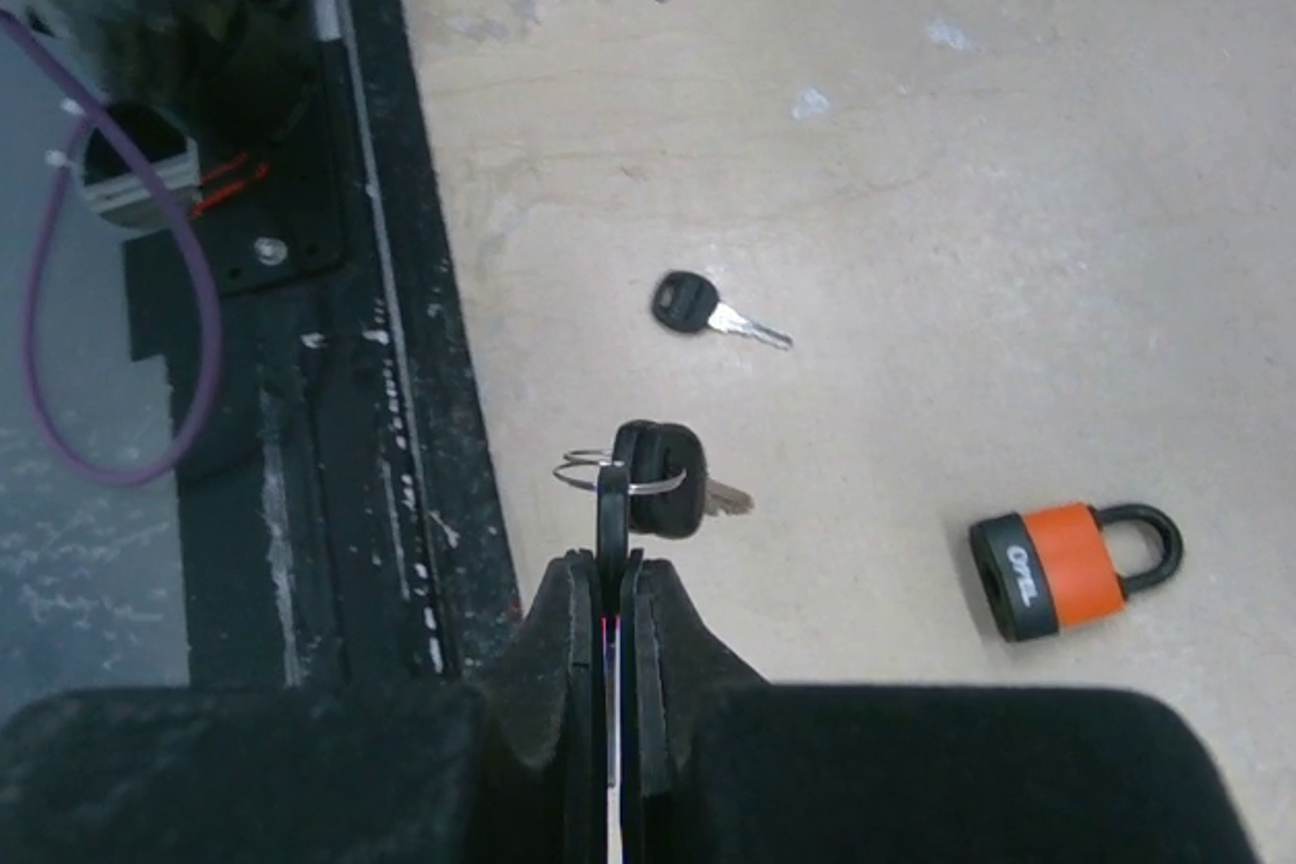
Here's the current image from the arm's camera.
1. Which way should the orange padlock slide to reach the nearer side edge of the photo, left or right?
Right
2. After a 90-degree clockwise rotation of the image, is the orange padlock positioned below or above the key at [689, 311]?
Below
